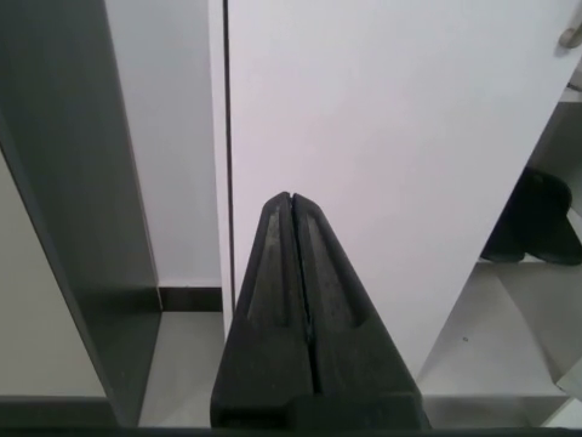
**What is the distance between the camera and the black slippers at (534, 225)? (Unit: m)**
0.515

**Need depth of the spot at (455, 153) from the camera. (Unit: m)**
0.325

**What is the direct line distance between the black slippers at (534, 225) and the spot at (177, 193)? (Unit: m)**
0.493

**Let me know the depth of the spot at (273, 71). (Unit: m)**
0.274

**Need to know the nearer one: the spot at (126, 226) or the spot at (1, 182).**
spot at (1, 182)

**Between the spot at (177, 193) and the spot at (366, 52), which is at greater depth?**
spot at (177, 193)

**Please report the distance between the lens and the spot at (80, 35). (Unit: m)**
0.394

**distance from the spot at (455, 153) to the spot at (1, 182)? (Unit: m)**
0.358

